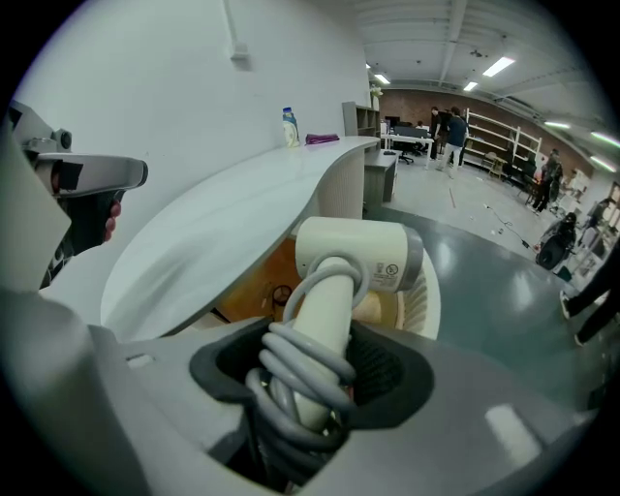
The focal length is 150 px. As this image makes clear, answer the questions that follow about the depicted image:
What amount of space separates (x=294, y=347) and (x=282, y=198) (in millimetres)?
190

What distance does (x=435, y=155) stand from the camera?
3.439 m

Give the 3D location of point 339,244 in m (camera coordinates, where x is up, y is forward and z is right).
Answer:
(0.002, 0.122, 0.024)

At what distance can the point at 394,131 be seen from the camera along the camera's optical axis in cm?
280.9

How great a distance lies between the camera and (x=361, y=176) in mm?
738

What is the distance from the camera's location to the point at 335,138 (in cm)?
63.5

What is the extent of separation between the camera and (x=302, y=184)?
235mm

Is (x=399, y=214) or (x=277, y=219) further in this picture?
(x=399, y=214)

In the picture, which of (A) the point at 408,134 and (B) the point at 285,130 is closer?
(B) the point at 285,130

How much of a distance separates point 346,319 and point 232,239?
0.137 meters

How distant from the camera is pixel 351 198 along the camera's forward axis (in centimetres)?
77.5

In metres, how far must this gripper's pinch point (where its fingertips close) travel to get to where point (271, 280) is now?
0.284

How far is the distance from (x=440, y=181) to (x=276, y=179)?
3.652 m

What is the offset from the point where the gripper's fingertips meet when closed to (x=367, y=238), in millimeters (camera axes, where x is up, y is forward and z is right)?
(60, 13, 55)

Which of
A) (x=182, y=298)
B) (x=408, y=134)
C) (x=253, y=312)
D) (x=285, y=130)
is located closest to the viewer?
(x=182, y=298)

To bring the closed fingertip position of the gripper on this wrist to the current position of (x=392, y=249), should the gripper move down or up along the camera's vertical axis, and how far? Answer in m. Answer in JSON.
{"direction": "up", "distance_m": 0.051}

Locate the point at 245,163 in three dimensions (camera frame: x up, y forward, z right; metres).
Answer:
(0.381, 0.580, -0.302)

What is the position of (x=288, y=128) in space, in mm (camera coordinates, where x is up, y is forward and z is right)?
(574, 589, -114)

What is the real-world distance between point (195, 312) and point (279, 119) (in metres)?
1.009

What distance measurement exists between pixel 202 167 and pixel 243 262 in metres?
0.670

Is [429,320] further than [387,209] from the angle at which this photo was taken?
No

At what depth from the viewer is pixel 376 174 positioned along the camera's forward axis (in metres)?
1.326

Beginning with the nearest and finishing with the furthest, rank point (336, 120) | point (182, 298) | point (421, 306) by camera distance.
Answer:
point (182, 298), point (421, 306), point (336, 120)

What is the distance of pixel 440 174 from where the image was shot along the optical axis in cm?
256.7

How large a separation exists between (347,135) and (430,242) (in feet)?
4.249

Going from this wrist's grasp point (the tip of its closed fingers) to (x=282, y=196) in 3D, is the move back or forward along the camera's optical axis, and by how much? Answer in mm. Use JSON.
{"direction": "forward", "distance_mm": 106}

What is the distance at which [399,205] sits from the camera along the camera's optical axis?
186.5 centimetres
